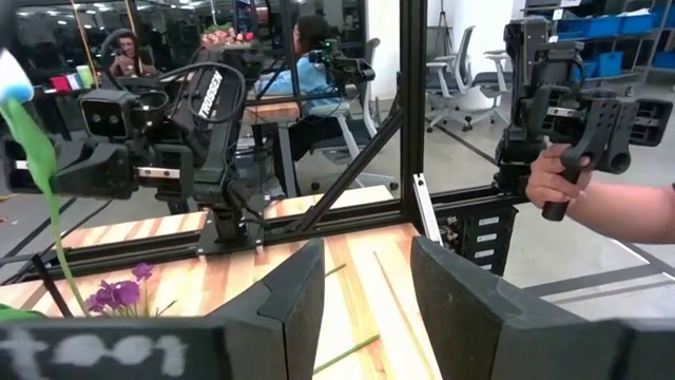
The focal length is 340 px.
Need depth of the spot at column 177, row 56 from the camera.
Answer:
151.0in
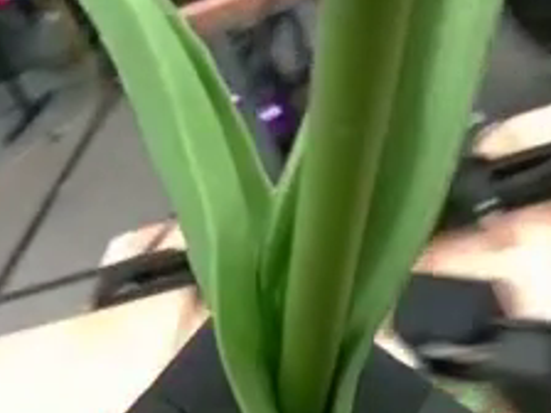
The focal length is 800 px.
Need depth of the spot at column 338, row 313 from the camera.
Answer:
2.9in
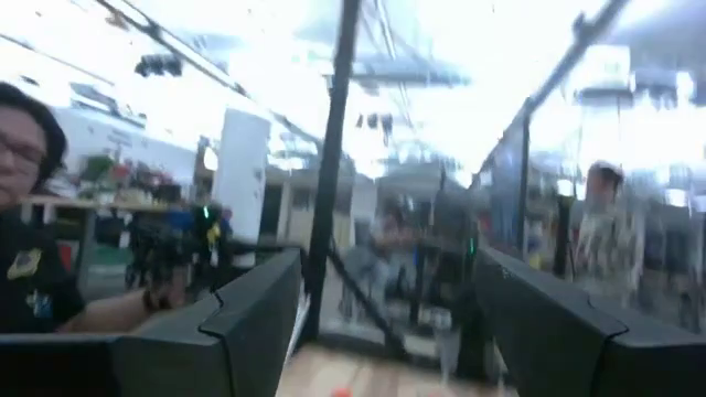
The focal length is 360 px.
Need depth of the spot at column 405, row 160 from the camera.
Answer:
164.3in
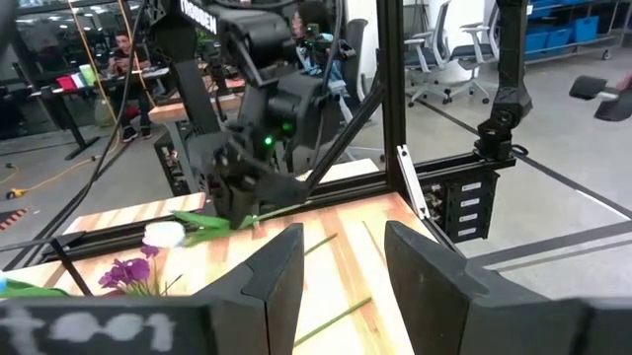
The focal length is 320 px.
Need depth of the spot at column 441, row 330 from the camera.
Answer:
2.7in
